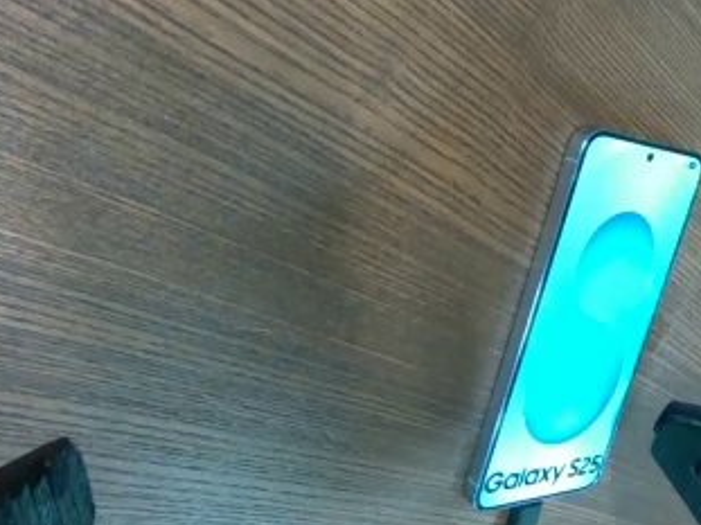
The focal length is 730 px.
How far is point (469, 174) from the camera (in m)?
0.222
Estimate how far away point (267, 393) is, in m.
0.203
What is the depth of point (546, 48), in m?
0.225
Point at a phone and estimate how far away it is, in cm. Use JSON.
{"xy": [625, 192], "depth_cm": 25.7}
